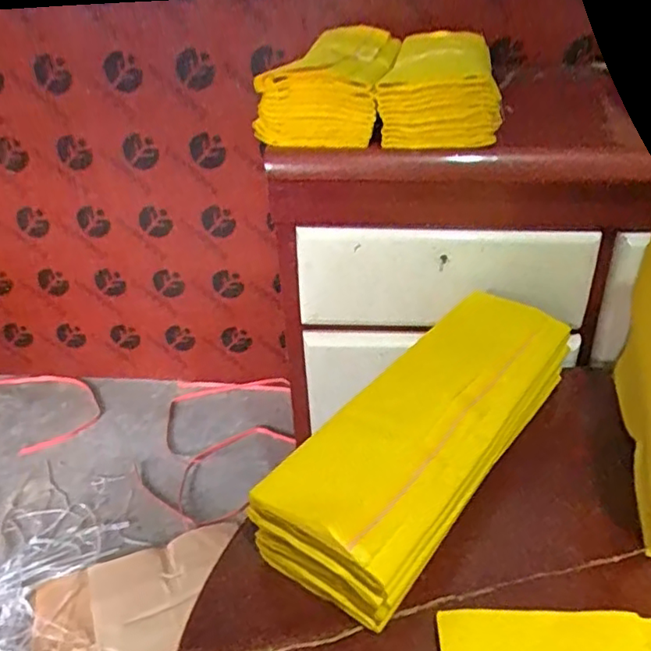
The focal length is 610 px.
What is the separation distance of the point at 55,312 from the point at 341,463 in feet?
4.082

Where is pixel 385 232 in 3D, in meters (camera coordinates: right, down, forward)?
(0.068, -0.104, 0.682)

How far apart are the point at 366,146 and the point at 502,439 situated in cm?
33.1

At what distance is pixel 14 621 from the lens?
0.976 meters

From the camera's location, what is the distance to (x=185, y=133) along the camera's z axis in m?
1.242

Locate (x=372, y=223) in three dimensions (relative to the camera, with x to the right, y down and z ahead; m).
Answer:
(0.054, -0.116, 0.695)

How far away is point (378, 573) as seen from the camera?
15.46 inches

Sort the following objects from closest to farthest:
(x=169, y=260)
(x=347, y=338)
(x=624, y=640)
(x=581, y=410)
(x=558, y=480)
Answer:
(x=624, y=640), (x=558, y=480), (x=581, y=410), (x=347, y=338), (x=169, y=260)

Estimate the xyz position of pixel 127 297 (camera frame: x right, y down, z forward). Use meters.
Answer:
(-0.464, -0.067, 1.431)

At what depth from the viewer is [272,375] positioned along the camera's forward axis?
4.966 ft

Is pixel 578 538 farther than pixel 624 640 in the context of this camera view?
Yes

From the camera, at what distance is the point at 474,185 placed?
636 millimetres

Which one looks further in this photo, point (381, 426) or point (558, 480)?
point (558, 480)

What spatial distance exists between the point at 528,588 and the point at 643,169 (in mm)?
427

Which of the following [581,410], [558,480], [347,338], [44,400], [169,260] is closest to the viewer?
[558,480]

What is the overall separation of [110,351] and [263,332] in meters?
0.402

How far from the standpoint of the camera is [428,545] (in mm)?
448

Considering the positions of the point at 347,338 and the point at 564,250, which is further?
the point at 347,338

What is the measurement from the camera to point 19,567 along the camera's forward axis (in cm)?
107.4

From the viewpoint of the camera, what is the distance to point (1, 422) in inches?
57.06

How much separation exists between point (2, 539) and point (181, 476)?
13.54 inches

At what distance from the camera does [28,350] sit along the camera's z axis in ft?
5.152

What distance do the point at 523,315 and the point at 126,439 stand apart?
986 mm
